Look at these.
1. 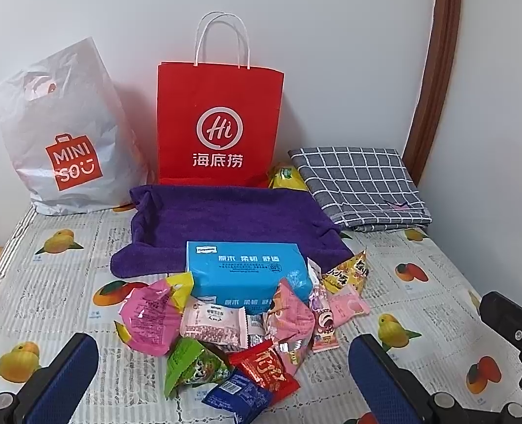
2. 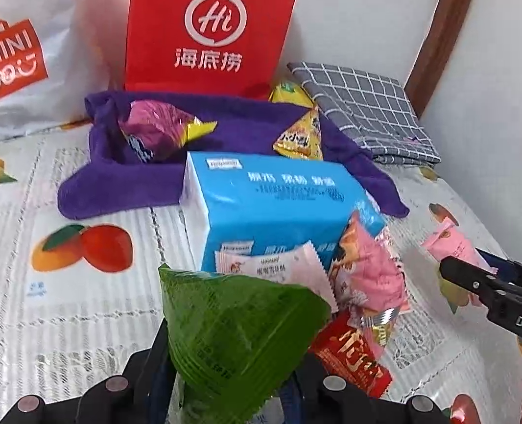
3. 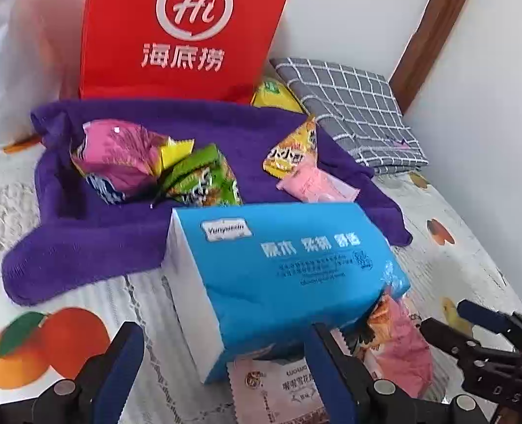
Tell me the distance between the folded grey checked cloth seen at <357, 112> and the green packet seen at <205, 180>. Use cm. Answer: 40.5 centimeters
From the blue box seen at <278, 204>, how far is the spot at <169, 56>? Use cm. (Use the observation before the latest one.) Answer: 29.3 centimeters
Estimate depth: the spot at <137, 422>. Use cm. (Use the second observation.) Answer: 5.5 centimeters
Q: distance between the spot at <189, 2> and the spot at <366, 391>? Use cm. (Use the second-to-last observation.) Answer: 44.5 centimeters
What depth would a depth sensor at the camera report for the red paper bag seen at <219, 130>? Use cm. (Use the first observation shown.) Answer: 54.1 centimeters
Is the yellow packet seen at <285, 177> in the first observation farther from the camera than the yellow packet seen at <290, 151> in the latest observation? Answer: Yes
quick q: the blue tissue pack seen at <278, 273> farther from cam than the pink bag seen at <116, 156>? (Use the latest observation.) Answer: No
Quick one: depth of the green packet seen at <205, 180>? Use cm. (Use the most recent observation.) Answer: 22.2 centimeters
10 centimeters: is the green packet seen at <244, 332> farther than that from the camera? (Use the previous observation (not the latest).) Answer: No
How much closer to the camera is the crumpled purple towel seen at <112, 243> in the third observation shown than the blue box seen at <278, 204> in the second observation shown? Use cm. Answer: 4.5 centimeters
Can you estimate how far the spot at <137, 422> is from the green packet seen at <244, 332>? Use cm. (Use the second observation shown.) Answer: 3.6 centimeters
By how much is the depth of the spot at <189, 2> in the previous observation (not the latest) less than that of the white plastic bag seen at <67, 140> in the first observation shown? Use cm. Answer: 10.8 centimeters
